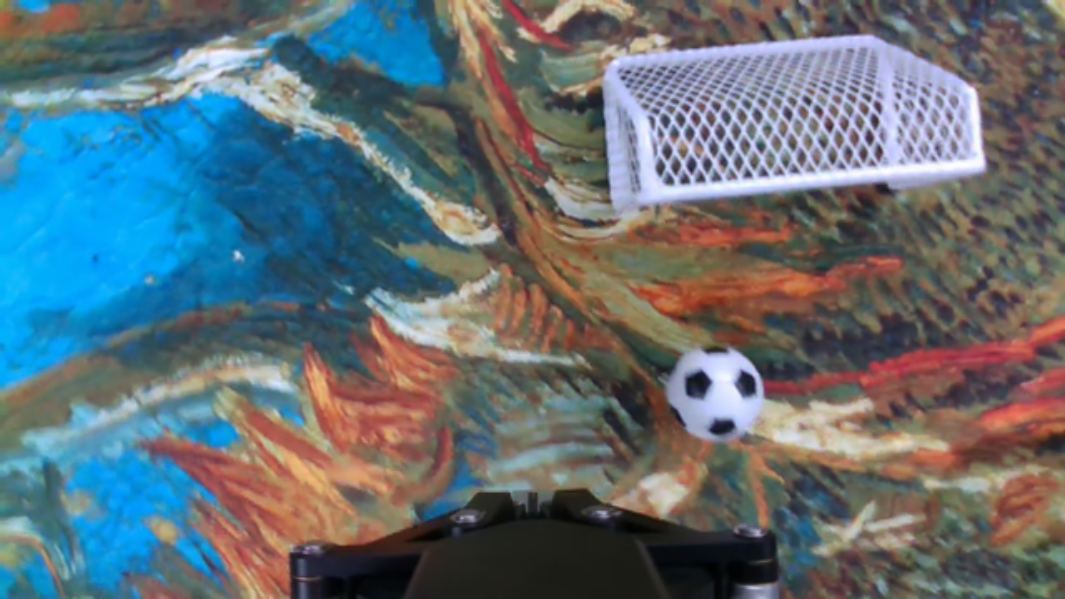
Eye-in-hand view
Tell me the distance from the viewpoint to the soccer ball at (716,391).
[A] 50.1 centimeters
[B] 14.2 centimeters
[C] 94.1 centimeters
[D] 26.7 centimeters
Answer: D
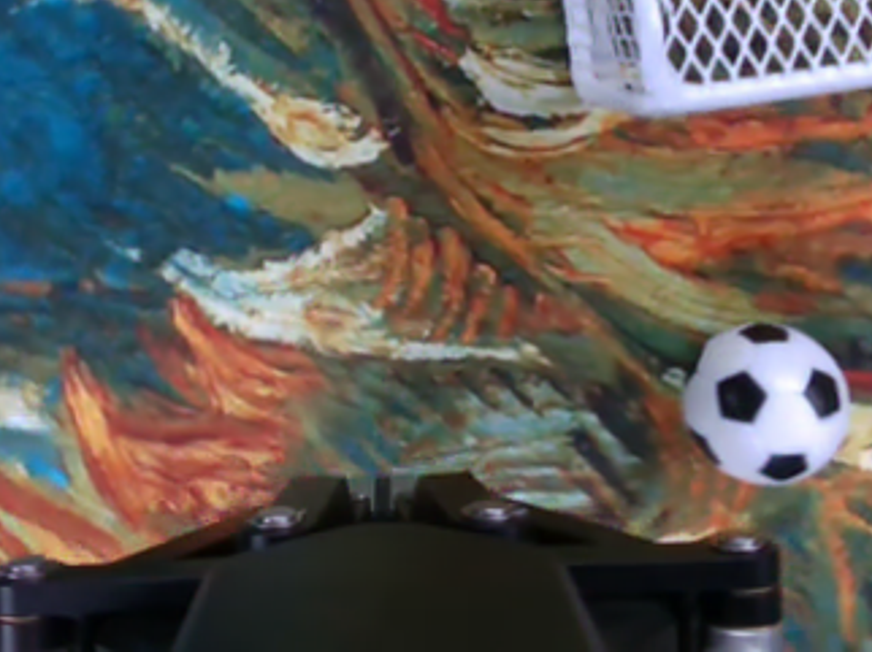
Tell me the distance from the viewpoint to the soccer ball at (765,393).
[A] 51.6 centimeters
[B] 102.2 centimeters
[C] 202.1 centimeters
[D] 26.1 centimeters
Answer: D
